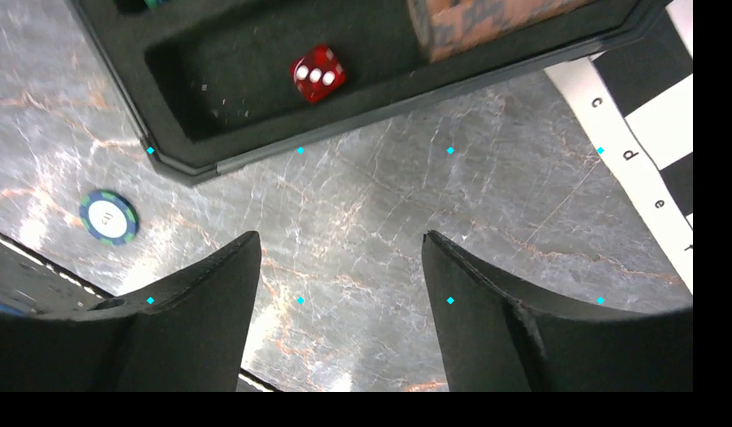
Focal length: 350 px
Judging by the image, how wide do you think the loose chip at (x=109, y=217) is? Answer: roughly 4.1cm
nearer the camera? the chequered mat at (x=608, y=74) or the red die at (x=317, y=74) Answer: The closer one is the red die.
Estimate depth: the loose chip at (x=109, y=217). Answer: 23.8cm from the camera.
